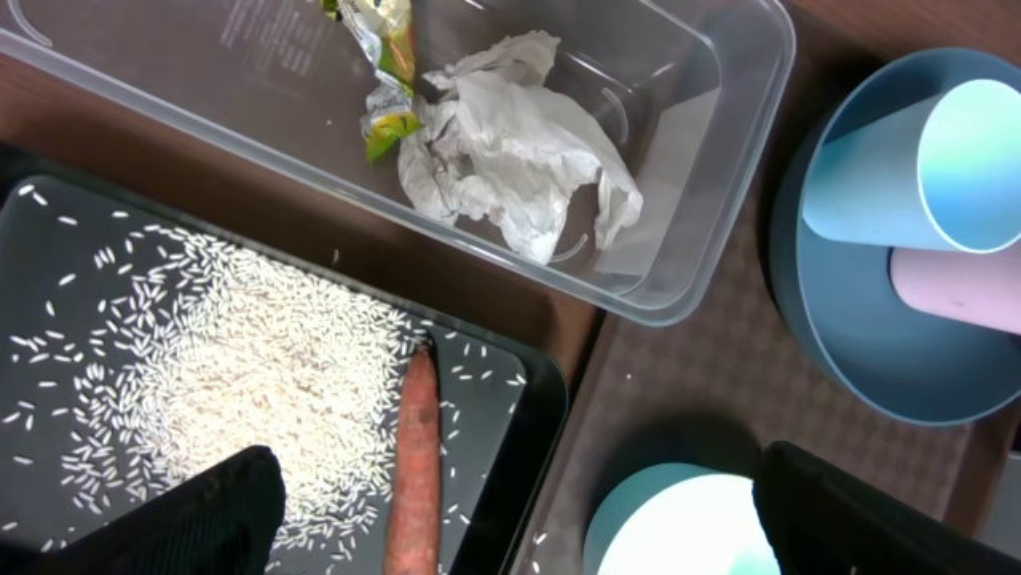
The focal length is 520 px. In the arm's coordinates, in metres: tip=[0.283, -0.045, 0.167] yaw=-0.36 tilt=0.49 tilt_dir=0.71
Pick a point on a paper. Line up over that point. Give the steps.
Paper: pixel (512, 146)
Going straight down, the gripper lands at: (428, 342)
Gap right in the image: about 0.030 m
Gap up in the image: about 0.088 m
Image right, in the arm's axes = (cos(yaw), sin(yaw)) = (cos(-0.36), sin(-0.36)) = (0.936, -0.352)
Image up, in the arm's axes = (-sin(yaw), cos(yaw)) = (0.352, 0.936)
Move = gap right * image right + gap up * image up = 0.030 * (0.936, -0.352) + 0.088 * (0.352, 0.936) = (0.059, 0.072) m
New position = tip + move = (0.283, -0.045) + (0.059, 0.072) = (0.342, 0.027) m
Distance to move = sqrt(0.059^2 + 0.072^2) = 0.093 m
Lined up already (within 0.02 m)? 0.093 >= 0.02, so no
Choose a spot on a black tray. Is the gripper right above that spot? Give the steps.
Black tray: pixel (501, 446)
Going straight down, the gripper lands at: (428, 342)
Gap right in the image: about 0.040 m
Gap up in the image: about -0.057 m
Image right, in the arm's axes = (cos(yaw), sin(yaw)) = (cos(-0.36), sin(-0.36)) = (0.936, -0.352)
Image up, in the arm's axes = (-sin(yaw), cos(yaw)) = (0.352, 0.936)
Move = gap right * image right + gap up * image up = 0.040 * (0.936, -0.352) + (-0.057) * (0.352, 0.936) = (0.017, -0.067) m
New position = tip + move = (0.283, -0.045) + (0.017, -0.067) = (0.300, -0.112) m
Distance to move = sqrt(0.017^2 + (-0.067)^2) = 0.069 m
Lined up (within 0.02 m)? 0.069 >= 0.02, so no
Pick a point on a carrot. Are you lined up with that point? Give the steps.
Carrot: pixel (412, 537)
Going straight down, the gripper lands at: (428, 342)
Gap right in the image: about -0.009 m
Gap up in the image: about -0.090 m
Image right, in the arm's axes = (cos(yaw), sin(yaw)) = (cos(-0.36), sin(-0.36)) = (0.936, -0.352)
Image up, in the arm's axes = (-sin(yaw), cos(yaw)) = (0.352, 0.936)
Move = gap right * image right + gap up * image up = -0.009 * (0.936, -0.352) + (-0.090) * (0.352, 0.936) = (-0.040, -0.081) m
New position = tip + move = (0.283, -0.045) + (-0.040, -0.081) = (0.243, -0.126) m
Distance to move = sqrt((-0.040)^2 + (-0.081)^2) = 0.090 m
Lined up (within 0.02 m)? 0.090 >= 0.02, so no
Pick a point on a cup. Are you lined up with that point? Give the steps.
Cup: pixel (913, 184)
Going straight down, the gripper lands at: (428, 342)
Gap right in the image: about 0.208 m
Gap up in the image: about 0.077 m
Image right, in the arm's axes = (cos(yaw), sin(yaw)) = (cos(-0.36), sin(-0.36)) = (0.936, -0.352)
Image up, in the arm's axes = (-sin(yaw), cos(yaw)) = (0.352, 0.936)
Move = gap right * image right + gap up * image up = 0.208 * (0.936, -0.352) + 0.077 * (0.352, 0.936) = (0.222, -0.001) m
New position = tip + move = (0.283, -0.045) + (0.222, -0.001) = (0.505, -0.046) m
Distance to move = sqrt(0.222^2 + (-0.001)^2) = 0.222 m
Lined up (within 0.02 m)? 0.222 >= 0.02, so no
